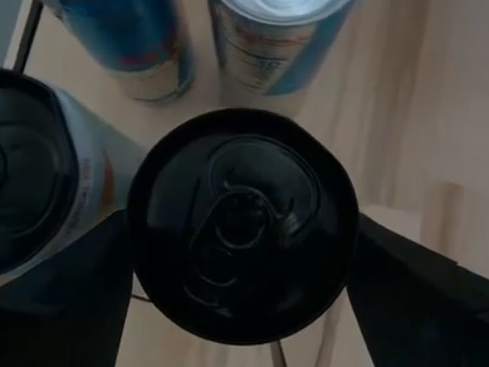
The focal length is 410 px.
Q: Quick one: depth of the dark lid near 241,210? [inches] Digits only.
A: 3.6
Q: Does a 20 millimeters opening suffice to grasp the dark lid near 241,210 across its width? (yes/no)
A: No.
